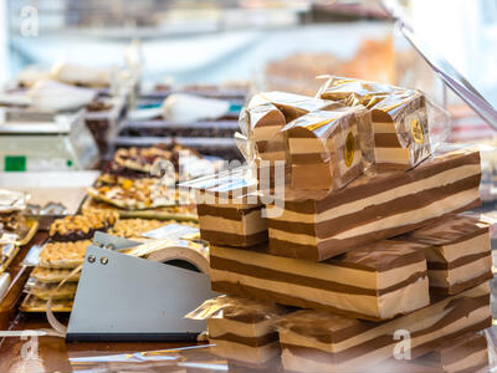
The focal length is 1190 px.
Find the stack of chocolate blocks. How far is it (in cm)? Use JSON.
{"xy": [359, 267], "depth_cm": 113.3}
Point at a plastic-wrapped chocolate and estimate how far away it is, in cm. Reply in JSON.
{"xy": [373, 207], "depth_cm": 117.6}
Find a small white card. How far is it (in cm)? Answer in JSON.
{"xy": [170, 231], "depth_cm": 165.0}
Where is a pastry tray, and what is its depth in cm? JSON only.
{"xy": [144, 213], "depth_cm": 186.8}
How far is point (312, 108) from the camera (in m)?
1.172
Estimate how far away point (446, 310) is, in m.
1.226
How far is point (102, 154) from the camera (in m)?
2.396
